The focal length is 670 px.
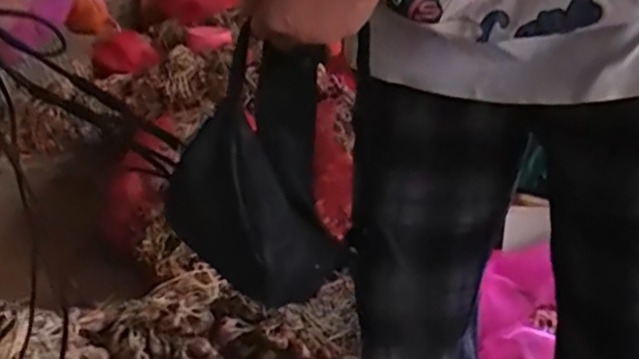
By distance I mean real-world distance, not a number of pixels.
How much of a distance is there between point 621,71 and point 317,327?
78.9cm

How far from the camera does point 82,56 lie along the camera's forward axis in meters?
2.670

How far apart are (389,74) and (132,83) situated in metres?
1.713

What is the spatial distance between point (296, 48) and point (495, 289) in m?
0.719

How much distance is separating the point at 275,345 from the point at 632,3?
82.5 centimetres

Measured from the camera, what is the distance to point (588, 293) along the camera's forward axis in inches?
24.07

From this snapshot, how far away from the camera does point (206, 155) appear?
1.642 feet

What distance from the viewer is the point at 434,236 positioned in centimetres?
64.6

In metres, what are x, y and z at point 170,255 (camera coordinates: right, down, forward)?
(-0.315, 0.160, 1.408)

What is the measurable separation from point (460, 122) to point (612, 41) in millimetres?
158

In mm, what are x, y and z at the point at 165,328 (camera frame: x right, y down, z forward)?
(-248, 241, 1075)

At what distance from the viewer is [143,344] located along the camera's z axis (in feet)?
3.464

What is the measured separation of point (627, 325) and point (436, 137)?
228 millimetres

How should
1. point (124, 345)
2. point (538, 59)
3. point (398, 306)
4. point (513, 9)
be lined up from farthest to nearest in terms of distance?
point (124, 345) → point (398, 306) → point (538, 59) → point (513, 9)

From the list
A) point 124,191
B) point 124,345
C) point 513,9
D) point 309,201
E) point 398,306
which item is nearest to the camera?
point 513,9

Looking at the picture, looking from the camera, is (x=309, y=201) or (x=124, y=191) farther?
(x=124, y=191)

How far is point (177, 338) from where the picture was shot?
1071 mm

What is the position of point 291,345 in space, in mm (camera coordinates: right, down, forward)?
(-47, 276, 1107)

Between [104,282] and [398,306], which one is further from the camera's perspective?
[104,282]

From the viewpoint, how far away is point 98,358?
1028 mm

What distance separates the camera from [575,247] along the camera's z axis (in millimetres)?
610

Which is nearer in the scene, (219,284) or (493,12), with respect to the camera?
(493,12)

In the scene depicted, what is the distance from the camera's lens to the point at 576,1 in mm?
451
